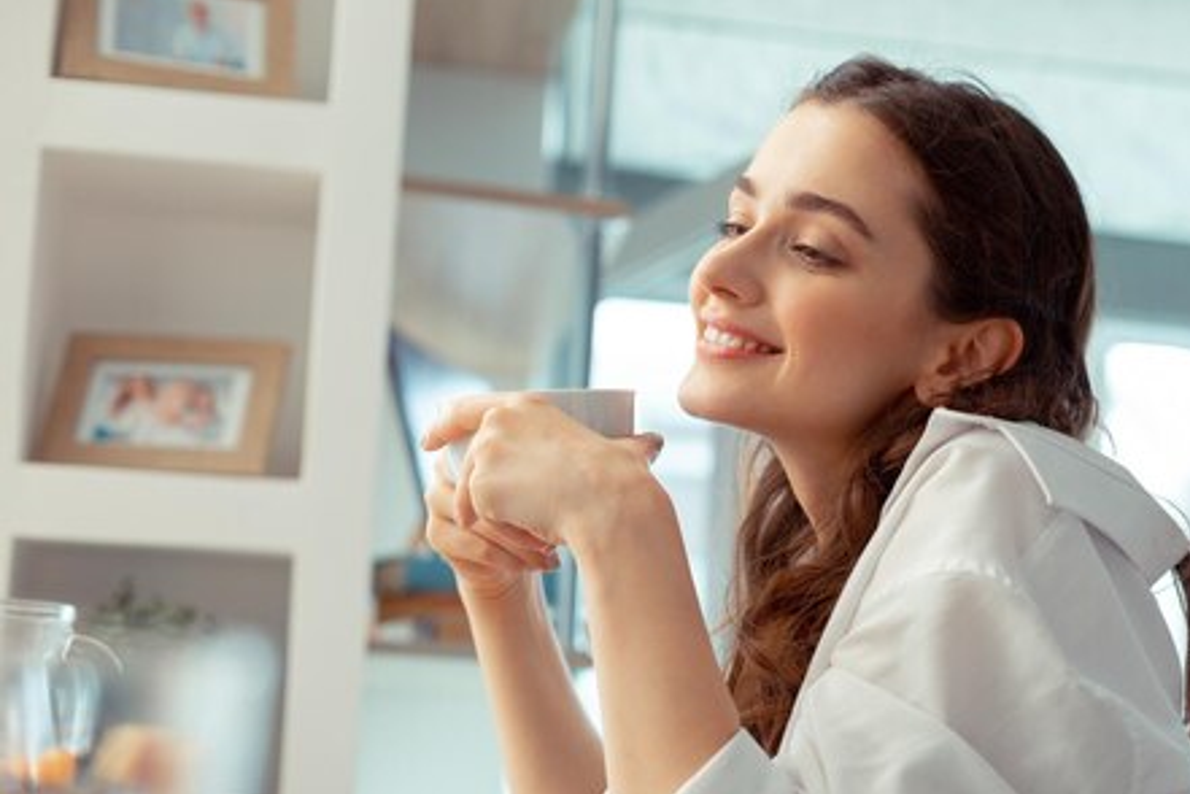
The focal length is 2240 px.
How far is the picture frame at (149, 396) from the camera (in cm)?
280.3
